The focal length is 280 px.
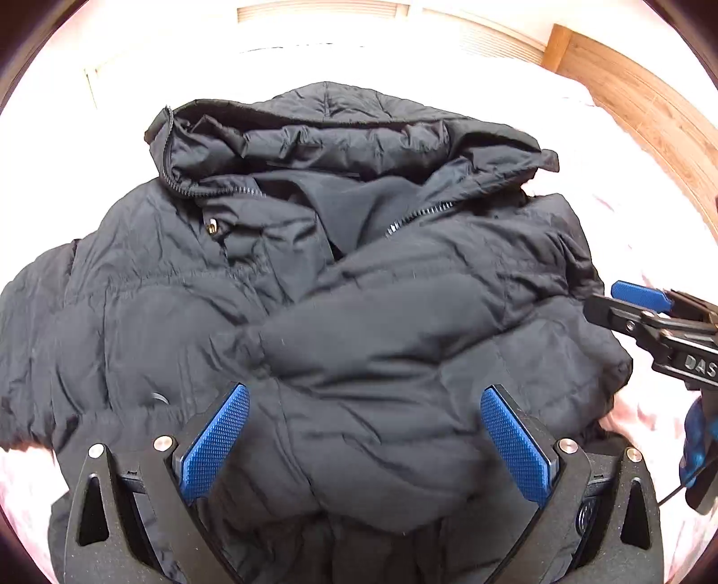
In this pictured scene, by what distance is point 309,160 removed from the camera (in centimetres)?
24.7

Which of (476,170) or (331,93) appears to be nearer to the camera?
(476,170)

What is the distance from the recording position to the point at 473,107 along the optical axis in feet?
1.666

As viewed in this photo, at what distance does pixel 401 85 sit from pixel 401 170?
19.08 inches

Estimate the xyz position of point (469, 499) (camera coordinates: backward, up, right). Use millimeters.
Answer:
(-118, -109, 59)

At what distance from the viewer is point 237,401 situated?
0.097 meters

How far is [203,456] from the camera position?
6.7cm

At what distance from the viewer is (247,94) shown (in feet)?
1.473

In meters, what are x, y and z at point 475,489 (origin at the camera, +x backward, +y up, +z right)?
(-0.118, -0.102, 0.062)

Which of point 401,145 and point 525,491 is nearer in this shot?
point 525,491

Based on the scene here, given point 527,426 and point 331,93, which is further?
point 331,93

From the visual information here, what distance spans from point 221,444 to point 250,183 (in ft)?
0.726

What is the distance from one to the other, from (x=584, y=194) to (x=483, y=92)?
444 mm

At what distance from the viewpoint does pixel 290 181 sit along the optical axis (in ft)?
0.737

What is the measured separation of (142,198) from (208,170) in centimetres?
7.8

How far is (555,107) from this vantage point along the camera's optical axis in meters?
0.549

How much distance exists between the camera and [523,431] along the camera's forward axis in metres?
0.074

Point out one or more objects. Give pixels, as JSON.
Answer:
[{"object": "black puffer jacket", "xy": [313, 279]}]
